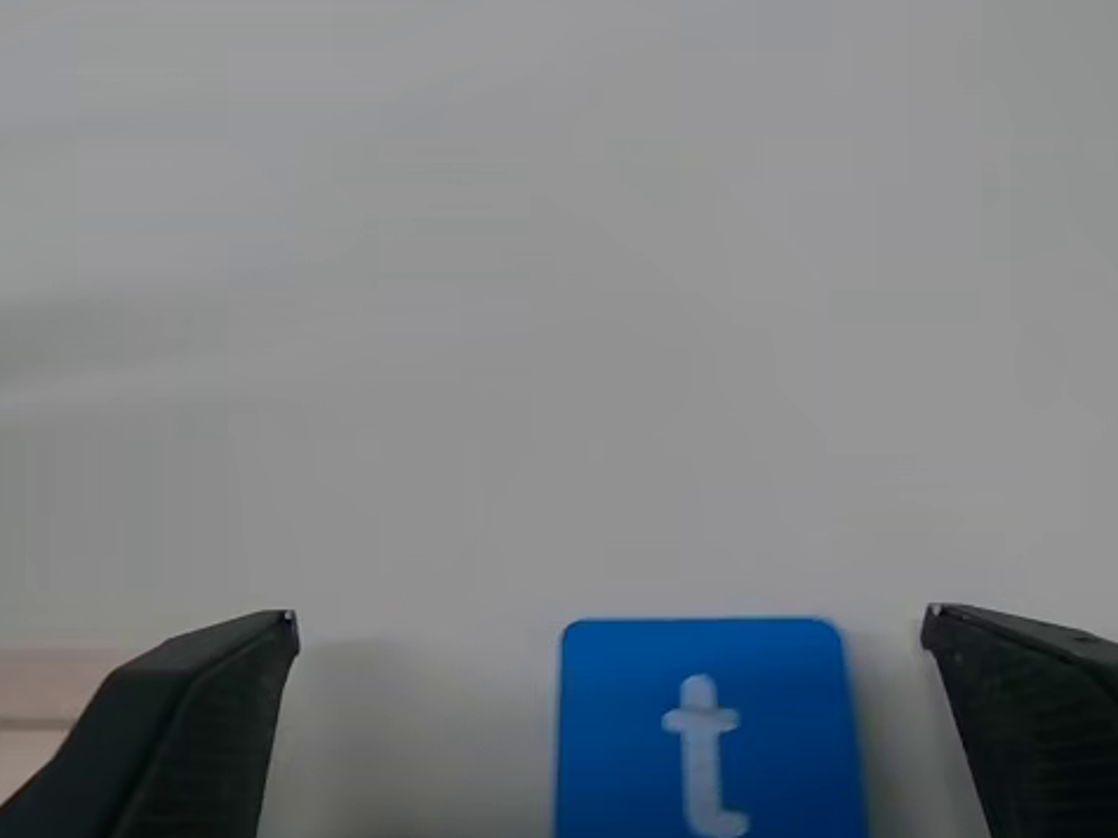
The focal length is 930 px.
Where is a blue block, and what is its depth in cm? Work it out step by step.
Location: (709, 794)
Edges: (558, 769), (857, 769)
Size in the image = 857 − 558 = 299 px
Real size ≈ 3.0 cm
Distance from the camera = focal length × real size ÷ size in the image = 930 × 3.0 ÷ 299 = 9.3 cm
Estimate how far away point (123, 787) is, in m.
0.063
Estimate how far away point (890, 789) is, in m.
0.101
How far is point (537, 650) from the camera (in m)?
0.110
